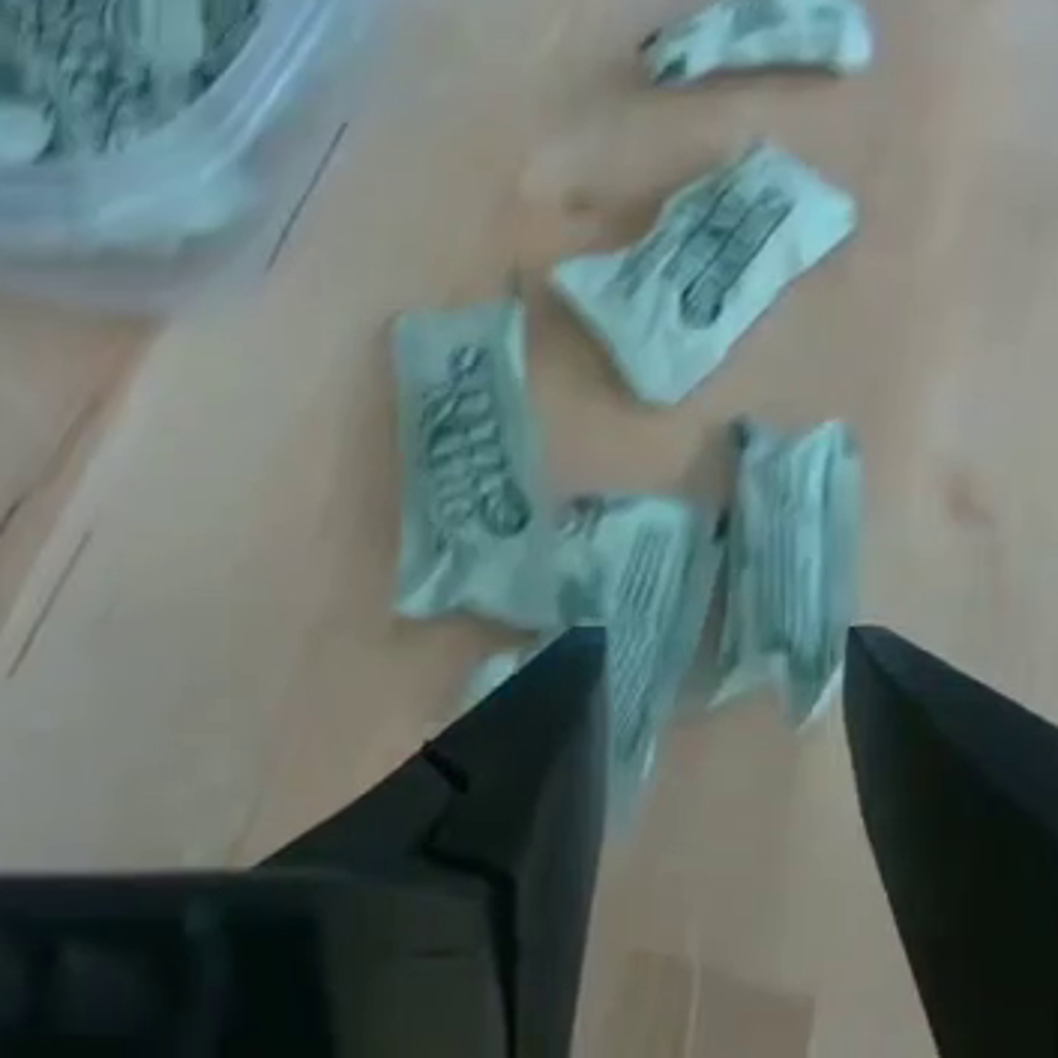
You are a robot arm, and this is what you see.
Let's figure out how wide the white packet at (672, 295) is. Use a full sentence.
The width across the white packet at (672, 295) works out to 1.1 in.
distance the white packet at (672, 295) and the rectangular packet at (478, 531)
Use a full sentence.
Taking depth into account, the white packet at (672, 295) and the rectangular packet at (478, 531) are 2.3 in apart.
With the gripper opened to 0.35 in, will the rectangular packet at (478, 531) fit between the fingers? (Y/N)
N
